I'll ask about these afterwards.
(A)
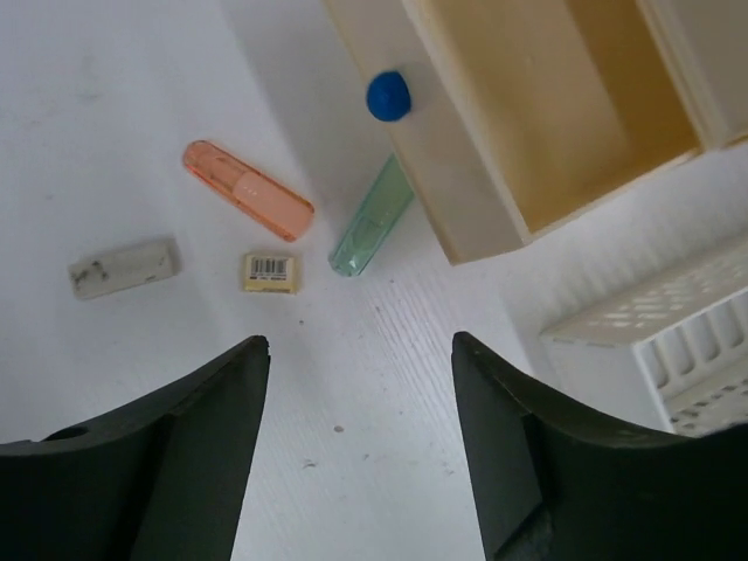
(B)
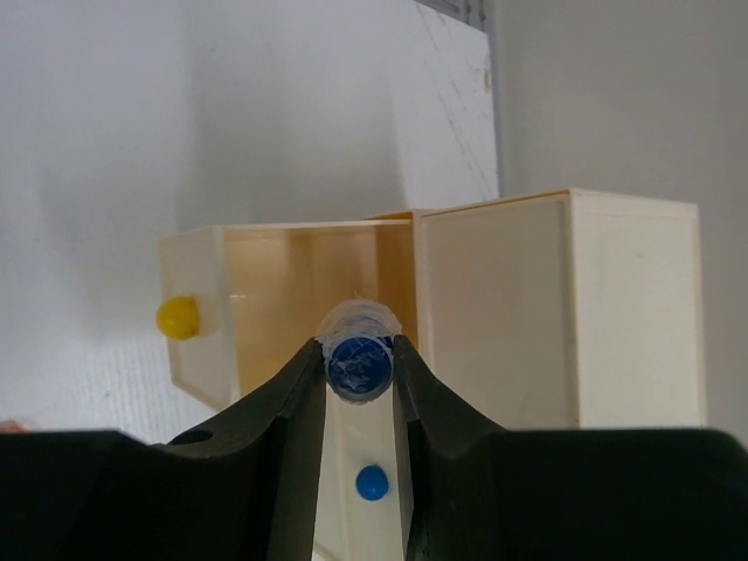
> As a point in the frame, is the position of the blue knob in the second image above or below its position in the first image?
below
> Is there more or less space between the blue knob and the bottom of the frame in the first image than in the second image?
more
